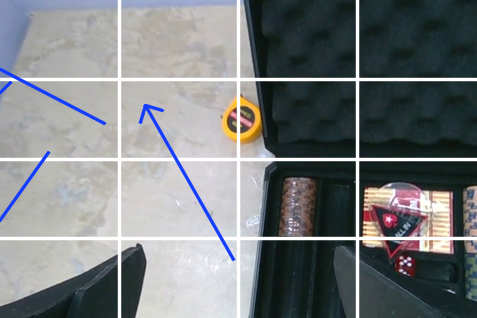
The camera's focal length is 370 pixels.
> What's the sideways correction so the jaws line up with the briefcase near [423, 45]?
Right by 6.7 inches.
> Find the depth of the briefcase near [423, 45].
13.4 inches.
